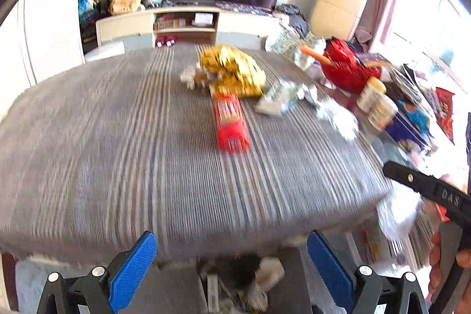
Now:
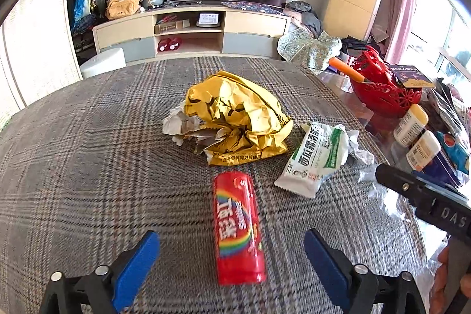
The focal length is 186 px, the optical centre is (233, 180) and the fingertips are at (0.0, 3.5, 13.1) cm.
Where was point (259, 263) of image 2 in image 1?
[245, 134]
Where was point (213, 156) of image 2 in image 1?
[214, 89]
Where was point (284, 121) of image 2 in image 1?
[258, 70]
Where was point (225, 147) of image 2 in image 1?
[222, 83]
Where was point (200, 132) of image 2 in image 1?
[207, 76]
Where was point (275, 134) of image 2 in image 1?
[253, 76]
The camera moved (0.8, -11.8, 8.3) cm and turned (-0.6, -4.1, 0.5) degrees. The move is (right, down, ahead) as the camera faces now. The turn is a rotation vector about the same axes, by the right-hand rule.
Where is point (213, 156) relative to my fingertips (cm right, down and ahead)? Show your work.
Same point in image 1: (214, 89)
Lens distortion: too large to triangulate
Depth ≈ 17.4 cm
Right of the camera = (x - centre x) · depth / focal length = (213 - 233) · 17.4 / 186 = -1.9 cm
Down from the camera = (y - centre y) · depth / focal length = (156 - 180) · 17.4 / 186 = -2.2 cm
From the fingertips = (right, down, depth) - fingertips = (-1.9, -2.2, 17.4) - (0.0, 3.5, 13.1) = (-1.9, -5.7, 4.3) cm
Between the fingers? no
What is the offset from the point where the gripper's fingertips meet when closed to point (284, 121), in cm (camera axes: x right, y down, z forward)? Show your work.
Same point in image 1: (258, 70)
Lens distortion: too large to triangulate
Depth ≈ 17.0 cm
Right of the camera ≈ 4.9 cm
Down from the camera ≈ -5.7 cm
From the fingertips = (right, down, depth) - fingertips = (4.9, -5.7, 17.0) - (0.0, 3.5, 13.1) = (4.9, -9.2, 3.9) cm
Between the fingers? no
